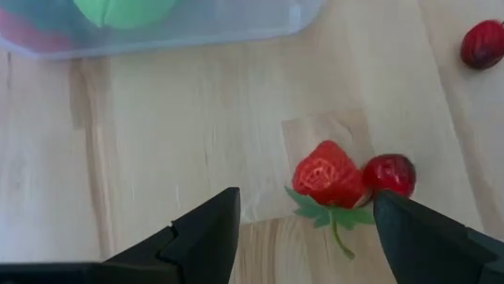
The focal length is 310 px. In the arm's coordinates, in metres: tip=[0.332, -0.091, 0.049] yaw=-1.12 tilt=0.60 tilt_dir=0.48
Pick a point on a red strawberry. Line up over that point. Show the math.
Red strawberry: at (327, 178)
Spot straight below the gripper: (303, 207)
Gap right in the picture ≈ 0.009 m
Gap up in the picture ≈ 0.010 m
Picture right, in the arm's axes = (cos(yaw), sin(yaw)) = (cos(-1.12), sin(-1.12)) = (0.436, -0.900)
Picture up, in the arm's axes = (-sin(yaw), cos(yaw)) = (0.900, 0.436)
Move = gap right × picture right + gap up × picture up = 0.009 × (0.436, -0.900) + 0.010 × (0.900, 0.436) = (0.013, -0.004) m
Target = tip + move = (0.332, -0.091) + (0.013, -0.004) = (0.345, -0.095) m
Length of the move = √(0.013² + (-0.004)²) = 0.014 m
Lined up already (within 0.02 m)? 0.014 < 0.02, so yes
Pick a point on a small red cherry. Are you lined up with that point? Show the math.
Small red cherry: at (389, 172)
Spot straight below the gripper: (303, 207)
Gap right in the picture ≈ 0.038 m
Gap up in the picture ≈ 0.014 m
Picture right, in the arm's axes = (cos(yaw), sin(yaw)) = (cos(-1.12), sin(-1.12)) = (0.436, -0.900)
Picture up, in the arm's axes = (-sin(yaw), cos(yaw)) = (0.900, 0.436)
Move = gap right × picture right + gap up × picture up = 0.038 × (0.436, -0.900) + 0.014 × (0.900, 0.436) = (0.029, -0.028) m
Target = tip + move = (0.332, -0.091) + (0.029, -0.028) = (0.361, -0.119) m
Length of the move = √(0.029² + (-0.028)²) = 0.040 m
Lined up (within 0.02 m)? 0.040 ≥ 0.02, so no
